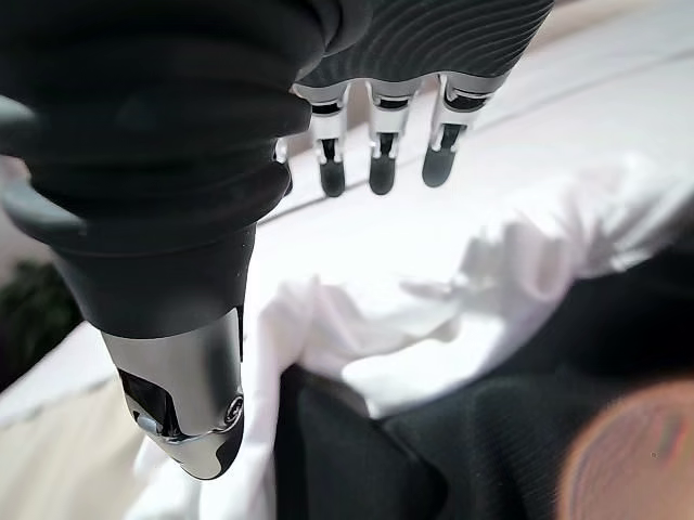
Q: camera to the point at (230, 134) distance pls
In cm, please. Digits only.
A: 5.0
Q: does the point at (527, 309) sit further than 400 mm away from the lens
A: no
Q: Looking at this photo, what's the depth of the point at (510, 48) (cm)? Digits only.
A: 8.2
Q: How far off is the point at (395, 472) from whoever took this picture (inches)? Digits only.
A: 5.3
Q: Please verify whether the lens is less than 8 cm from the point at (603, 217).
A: no
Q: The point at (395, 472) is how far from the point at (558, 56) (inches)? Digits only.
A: 36.6
